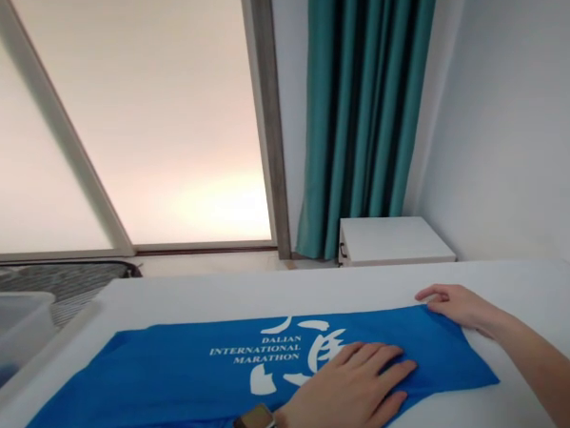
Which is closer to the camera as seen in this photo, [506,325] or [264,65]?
[506,325]

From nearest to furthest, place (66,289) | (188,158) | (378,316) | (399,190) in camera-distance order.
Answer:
(378,316), (66,289), (399,190), (188,158)

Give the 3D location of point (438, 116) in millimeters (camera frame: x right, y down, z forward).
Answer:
(663, -575, 1173)

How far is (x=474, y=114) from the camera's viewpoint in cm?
91.3

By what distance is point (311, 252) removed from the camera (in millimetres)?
1672

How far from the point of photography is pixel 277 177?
1.511m

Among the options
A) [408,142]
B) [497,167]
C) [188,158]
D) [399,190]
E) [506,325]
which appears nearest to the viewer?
[506,325]

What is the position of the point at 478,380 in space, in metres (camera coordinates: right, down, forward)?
(0.236, 0.277, 0.325)

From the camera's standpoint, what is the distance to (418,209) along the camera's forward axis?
147.2cm

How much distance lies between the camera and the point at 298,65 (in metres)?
1.094

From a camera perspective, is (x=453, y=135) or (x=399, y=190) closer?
(x=453, y=135)

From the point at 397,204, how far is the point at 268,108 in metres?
0.788

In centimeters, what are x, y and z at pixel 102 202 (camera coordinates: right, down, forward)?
(-88.4, -8.6, 188.9)

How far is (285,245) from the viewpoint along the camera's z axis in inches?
70.69

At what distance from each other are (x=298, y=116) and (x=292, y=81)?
162 mm

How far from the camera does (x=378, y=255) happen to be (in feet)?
3.847

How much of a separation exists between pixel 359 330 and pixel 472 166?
0.842 m

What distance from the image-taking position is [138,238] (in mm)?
2071

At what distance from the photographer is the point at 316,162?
1.287 m

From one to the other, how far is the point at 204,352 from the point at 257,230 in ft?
4.973

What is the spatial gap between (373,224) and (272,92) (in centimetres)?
85.0

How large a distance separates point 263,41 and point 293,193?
793mm

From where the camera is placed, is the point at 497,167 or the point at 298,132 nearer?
the point at 497,167
